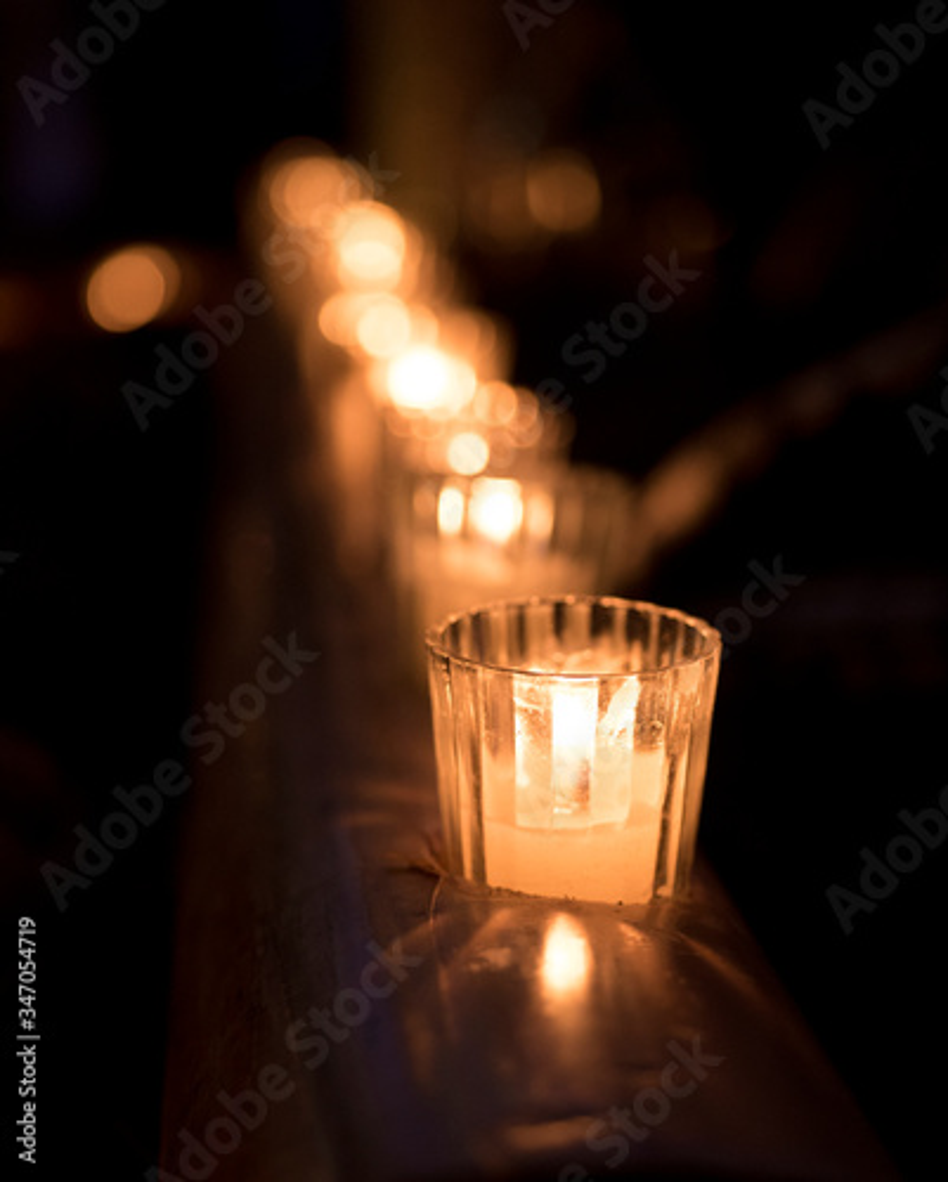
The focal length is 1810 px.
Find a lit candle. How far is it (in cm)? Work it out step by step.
Position in the image: (573, 743)
Edges: (563, 596), (585, 899)
Span in the image = √((585 - 563)² + (899 - 596)²) = 304 px
Physical span ≈ 6.4 cm
Depth = focal length · physical span / span in the image = 1810 · 6.4 / 304 = 38.1 cm
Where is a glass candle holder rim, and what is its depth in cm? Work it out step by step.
Position in the image: (575, 674)
Edges: (426, 637), (719, 637)
Span in the image = 719 - 426 = 293 px
Physical span ≈ 6.4 cm
Depth = focal length · physical span / span in the image = 1810 · 6.4 / 293 = 39.5 cm
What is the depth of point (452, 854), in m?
0.388
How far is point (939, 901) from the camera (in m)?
0.564
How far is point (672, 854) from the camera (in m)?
0.382
